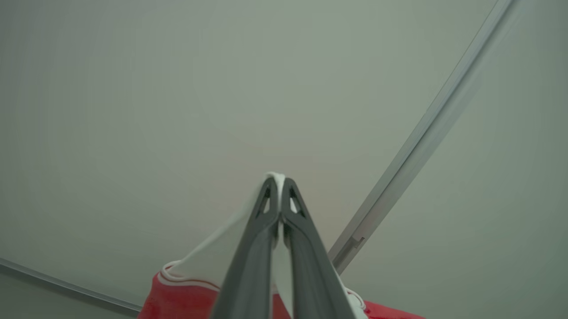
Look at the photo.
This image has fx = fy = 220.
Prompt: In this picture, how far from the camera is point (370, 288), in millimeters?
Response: 590 mm

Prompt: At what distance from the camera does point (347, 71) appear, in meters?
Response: 0.406 m

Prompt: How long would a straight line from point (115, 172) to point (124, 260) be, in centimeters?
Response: 20.8 cm

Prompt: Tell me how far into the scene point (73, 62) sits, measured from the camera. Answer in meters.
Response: 0.344 m

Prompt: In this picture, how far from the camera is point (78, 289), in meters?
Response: 0.482 m

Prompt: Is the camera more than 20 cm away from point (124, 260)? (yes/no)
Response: yes

